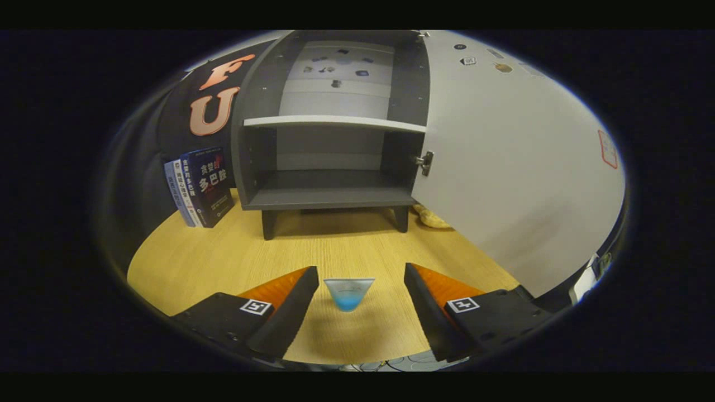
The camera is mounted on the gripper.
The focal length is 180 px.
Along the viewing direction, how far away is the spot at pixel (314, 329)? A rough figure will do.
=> 25 cm.
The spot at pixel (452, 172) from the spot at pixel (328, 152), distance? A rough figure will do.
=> 55 cm.
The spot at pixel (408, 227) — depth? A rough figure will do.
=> 64 cm.
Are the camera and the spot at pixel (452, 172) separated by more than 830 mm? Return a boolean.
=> False
